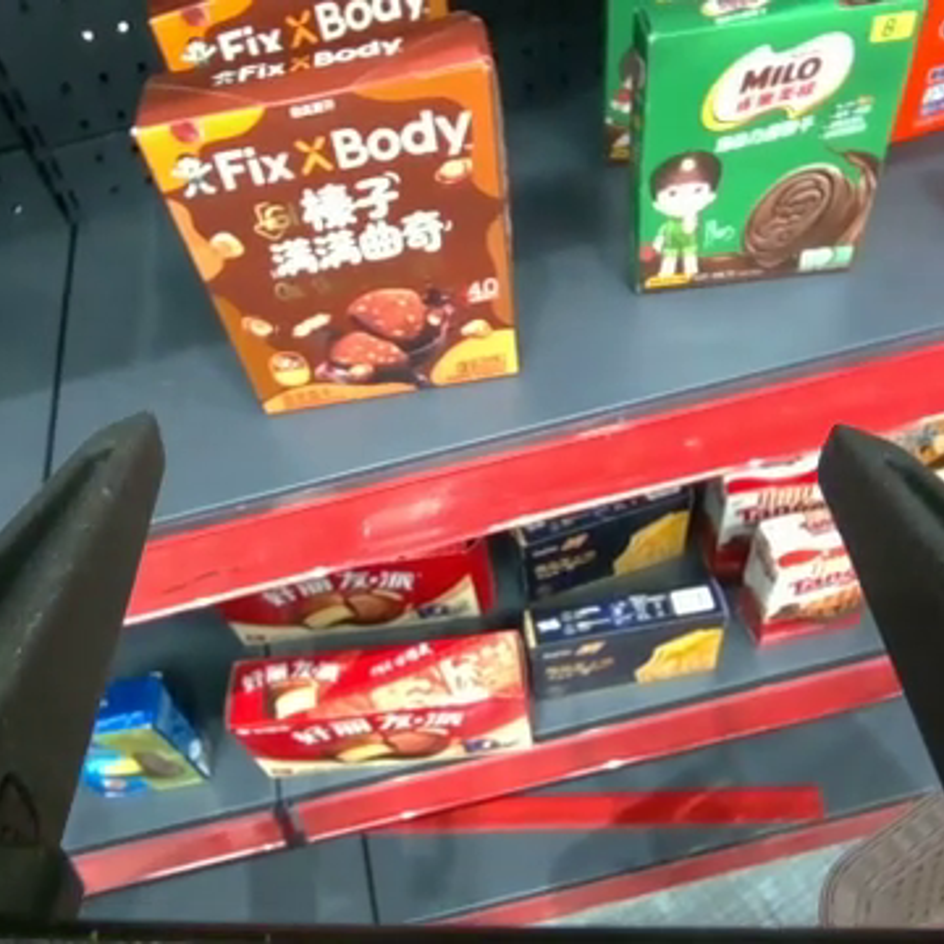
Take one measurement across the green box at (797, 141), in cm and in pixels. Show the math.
Physical size ≈ 11.8 cm
Opposite edges: (631, 151), (890, 136)
Size in the image = √((890 - 631)² + (151 - 136)²) = 259 px
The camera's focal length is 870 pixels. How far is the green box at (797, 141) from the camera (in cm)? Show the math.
Distance from the camera = focal length × physical size / size in the image = 870 × 11.8 / 259 = 39.6 cm
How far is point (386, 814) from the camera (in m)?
0.77
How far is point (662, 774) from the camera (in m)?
1.11
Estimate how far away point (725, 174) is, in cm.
40.8
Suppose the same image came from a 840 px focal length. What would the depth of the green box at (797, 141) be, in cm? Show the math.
Distance from the camera = focal length × physical size / size in the image = 840 × 11.8 / 259 = 38.3 cm
